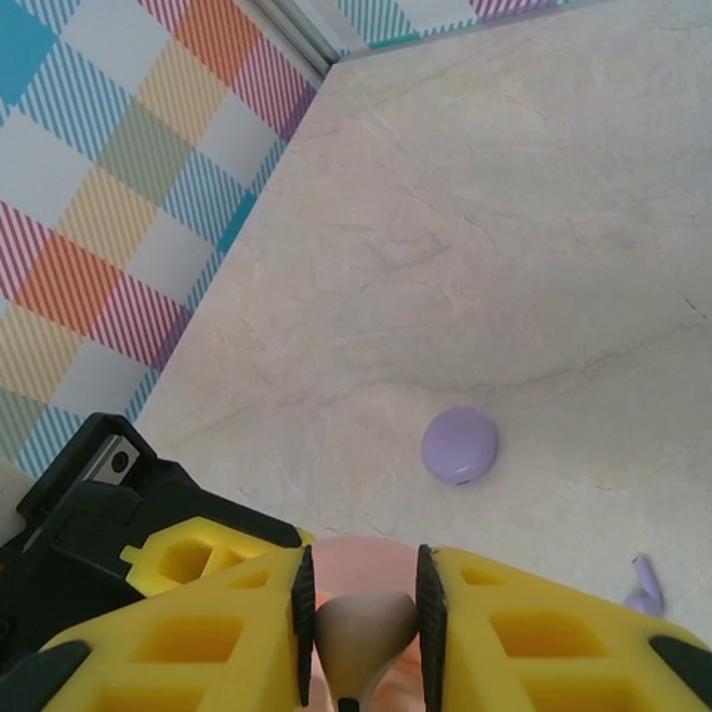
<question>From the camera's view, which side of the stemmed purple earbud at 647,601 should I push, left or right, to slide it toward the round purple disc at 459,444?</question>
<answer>Right.</answer>
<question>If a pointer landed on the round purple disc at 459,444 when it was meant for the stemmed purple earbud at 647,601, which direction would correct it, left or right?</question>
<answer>Right.</answer>
